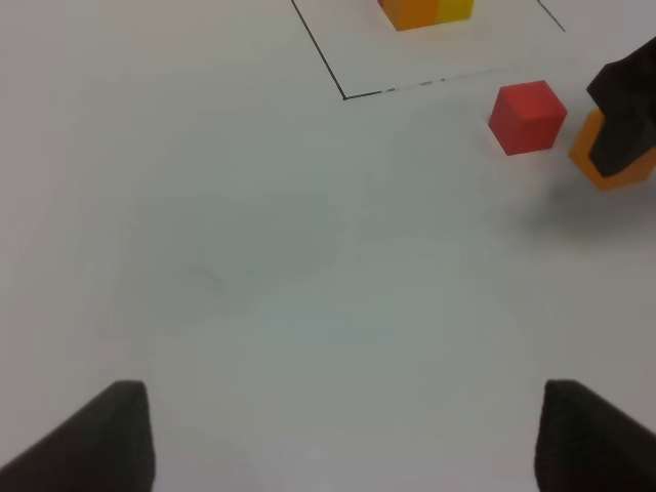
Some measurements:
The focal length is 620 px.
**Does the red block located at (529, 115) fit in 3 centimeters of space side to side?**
no

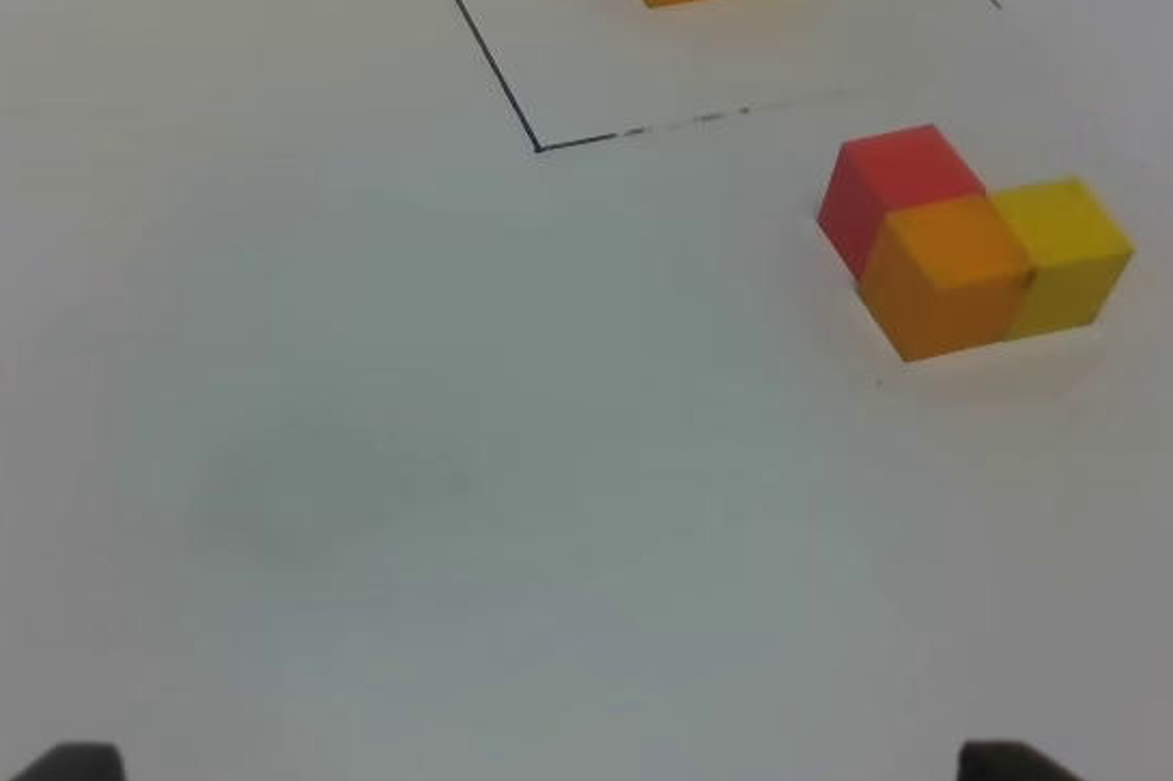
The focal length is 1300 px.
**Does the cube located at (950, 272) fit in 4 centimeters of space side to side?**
no

